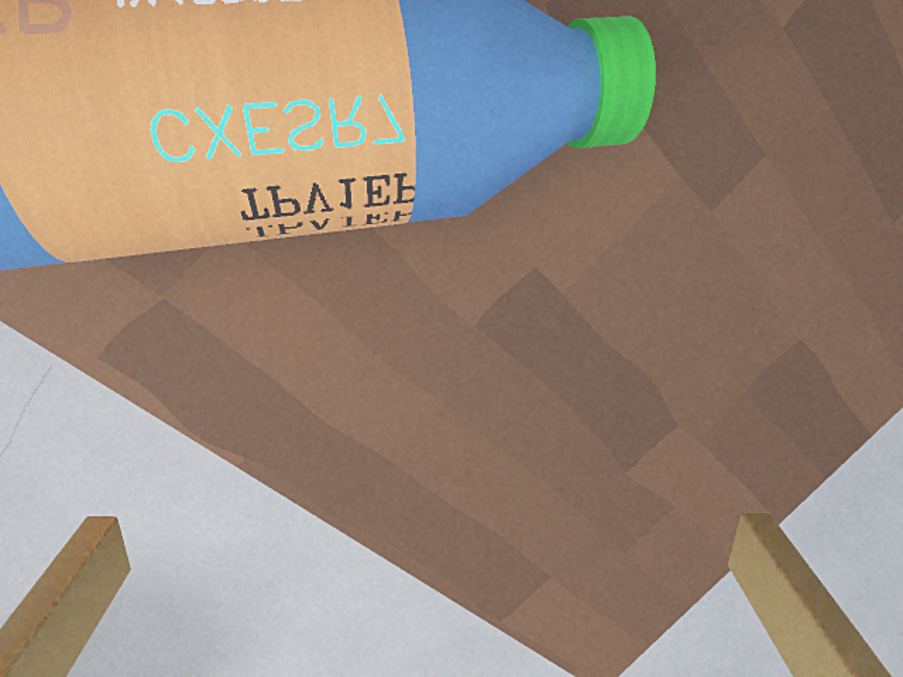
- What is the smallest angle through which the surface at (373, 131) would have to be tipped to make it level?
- 9°.
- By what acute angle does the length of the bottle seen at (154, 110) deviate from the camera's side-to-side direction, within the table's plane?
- 4°.
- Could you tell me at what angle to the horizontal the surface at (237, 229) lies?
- 54°.
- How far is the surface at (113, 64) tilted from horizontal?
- 20°.
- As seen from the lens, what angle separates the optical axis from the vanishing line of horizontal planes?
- 65°.
